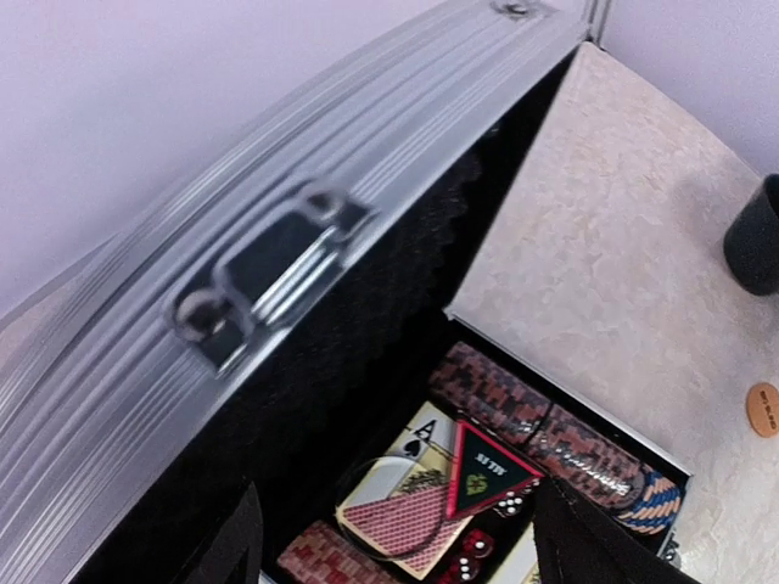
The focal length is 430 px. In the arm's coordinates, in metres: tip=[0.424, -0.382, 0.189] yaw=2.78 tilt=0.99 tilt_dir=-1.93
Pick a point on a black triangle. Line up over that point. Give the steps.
Black triangle: pixel (488, 471)
Spot straight below the gripper: (400, 515)
Error right in the picture ≈ 0.052 m
Error up in the picture ≈ 0.023 m
Picture right, in the arm's axes = (cos(yaw), sin(yaw)) = (cos(2.78), sin(2.78)) = (-0.935, 0.354)
Picture up, in the arm's axes = (-sin(yaw), cos(yaw)) = (-0.354, -0.935)
Move = error right * picture right + error up * picture up = 0.052 * (-0.935, 0.354) + 0.023 * (-0.354, -0.935) = (-0.057, -0.003) m
Target = tip + move = (0.424, -0.382) + (-0.057, -0.003) = (0.367, -0.385) m
Length of the move = sqrt((-0.057)^2 + (-0.003)^2) = 0.057 m
Lined up before moving (within 0.02 m)? 0.057 >= 0.02, so no
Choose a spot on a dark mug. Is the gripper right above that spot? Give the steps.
Dark mug: pixel (750, 246)
Spot straight below the gripper: (400, 515)
Error right in the picture ≈ 0.320 m
Error up in the picture ≈ 0.171 m
Picture right, in the arm's axes = (cos(yaw), sin(yaw)) = (cos(2.78), sin(2.78)) = (-0.935, 0.354)
Picture up, in the arm's axes = (-sin(yaw), cos(yaw)) = (-0.354, -0.935)
Move = error right * picture right + error up * picture up = 0.320 * (-0.935, 0.354) + 0.171 * (-0.354, -0.935) = (-0.360, -0.047) m
Target = tip + move = (0.424, -0.382) + (-0.360, -0.047) = (0.064, -0.429) m
Length of the move = sqrt((-0.360)^2 + (-0.047)^2) = 0.363 m
Lined up (within 0.02 m)? 0.363 >= 0.02, so no
